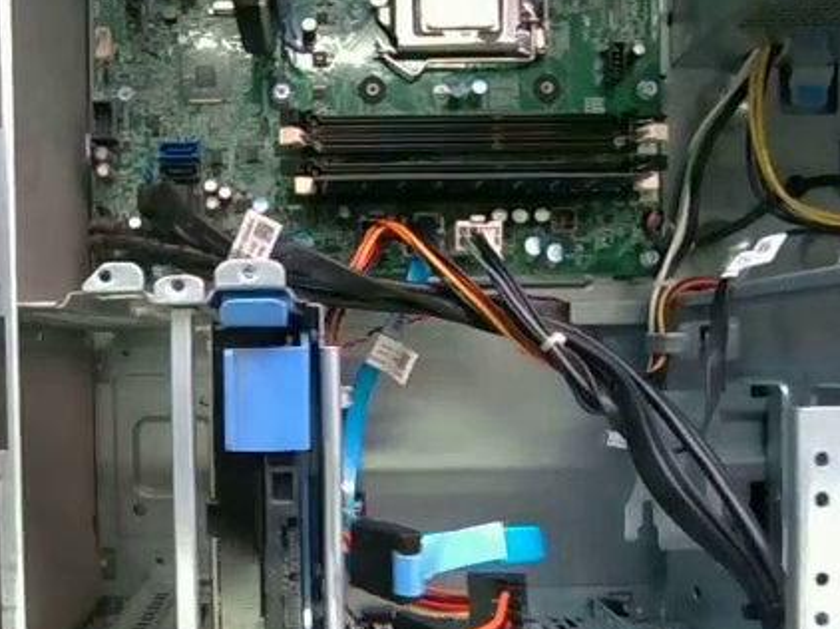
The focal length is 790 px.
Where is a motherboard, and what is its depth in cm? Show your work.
Position in the image: (327, 62)
Opposite edges: (92, 85), (661, 85)
Size in pixels = 661 - 92 = 569 px
True size ~ 24.2 cm
Distance = focal length * true size / size in pixels = 790 * 24.2 / 569 = 33.6 cm
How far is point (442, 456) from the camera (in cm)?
35.7
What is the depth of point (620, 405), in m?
0.27
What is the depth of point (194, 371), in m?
0.20
